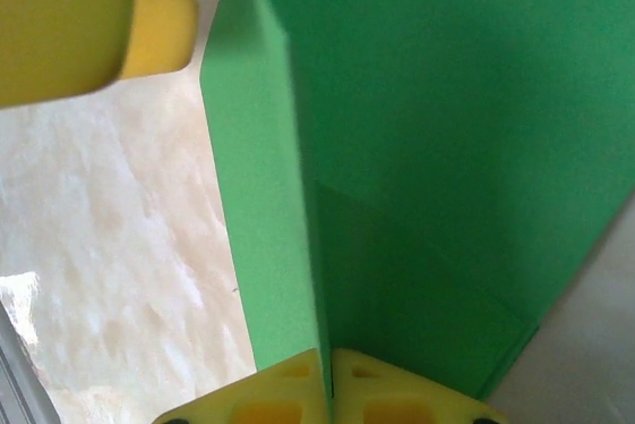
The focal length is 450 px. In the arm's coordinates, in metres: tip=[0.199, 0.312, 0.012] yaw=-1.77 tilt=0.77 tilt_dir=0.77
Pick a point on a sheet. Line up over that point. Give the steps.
Sheet: pixel (473, 98)
Where the gripper would land: (338, 367)
Error right in the image ≈ 0.030 m
Error up in the image ≈ 0.054 m
Image right, in the arm's axes = (cos(yaw), sin(yaw)) = (cos(-1.77), sin(-1.77)) = (-0.198, -0.980)
Image up, in the arm's axes = (-sin(yaw), cos(yaw)) = (0.980, -0.198)
Move = error right * image right + error up * image up = 0.030 * (-0.198, -0.980) + 0.054 * (0.980, -0.198) = (0.047, -0.040) m
Target = tip + move = (0.199, 0.312) + (0.047, -0.040) = (0.246, 0.272) m
Length of the move = sqrt(0.047^2 + (-0.040)^2) = 0.062 m
Lined up already (within 0.02 m)? 0.062 >= 0.02, so no
